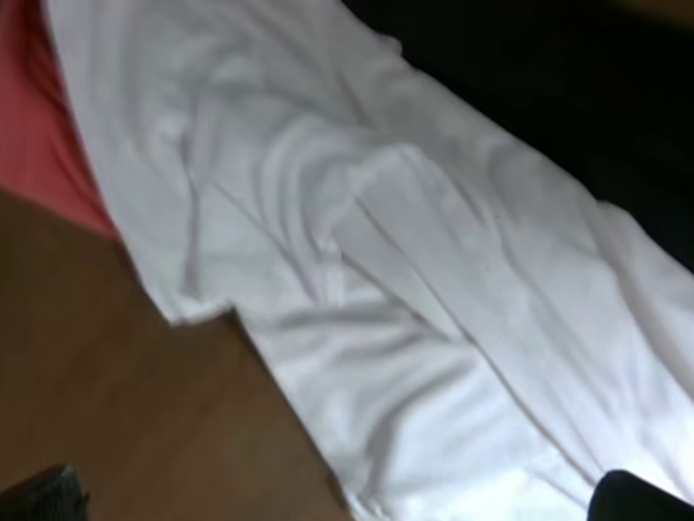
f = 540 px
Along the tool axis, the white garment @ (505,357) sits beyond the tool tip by 17 centimetres.
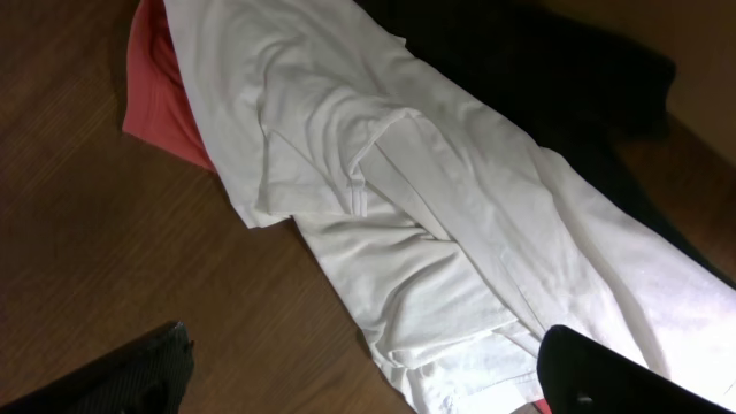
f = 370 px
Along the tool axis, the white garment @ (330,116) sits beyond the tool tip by 21 centimetres.
